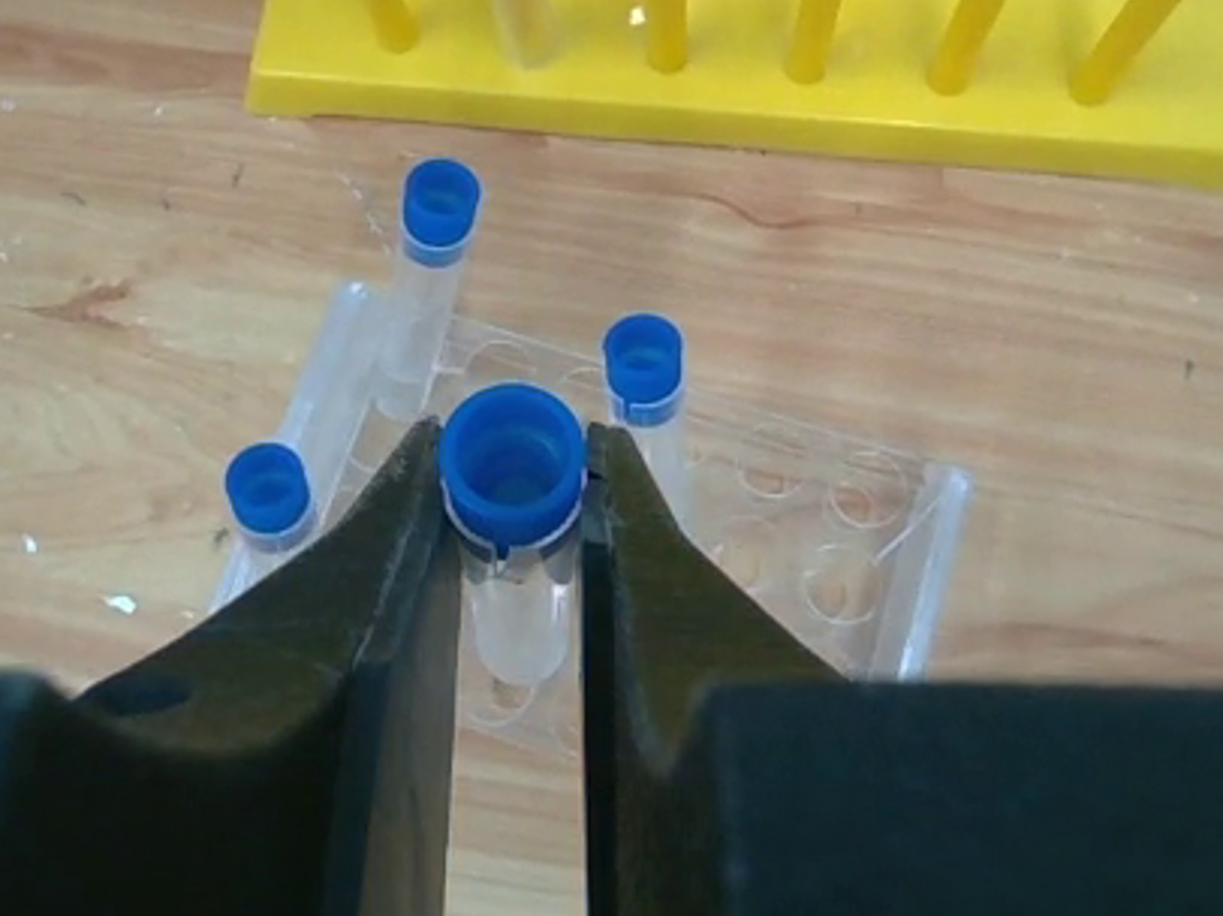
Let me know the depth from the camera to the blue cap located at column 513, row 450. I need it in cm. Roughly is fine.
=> 12 cm
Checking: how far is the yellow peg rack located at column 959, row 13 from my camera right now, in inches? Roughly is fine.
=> 10 in
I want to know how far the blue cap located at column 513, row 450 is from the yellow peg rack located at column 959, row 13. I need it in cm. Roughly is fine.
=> 19 cm
